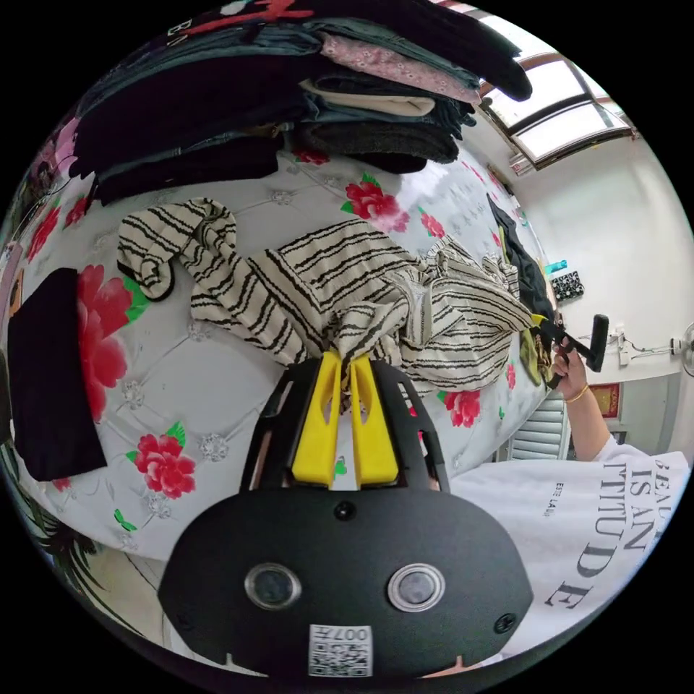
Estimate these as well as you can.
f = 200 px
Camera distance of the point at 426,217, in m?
0.37 meters.

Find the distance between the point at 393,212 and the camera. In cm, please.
33 centimeters.

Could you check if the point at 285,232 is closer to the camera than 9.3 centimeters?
No.

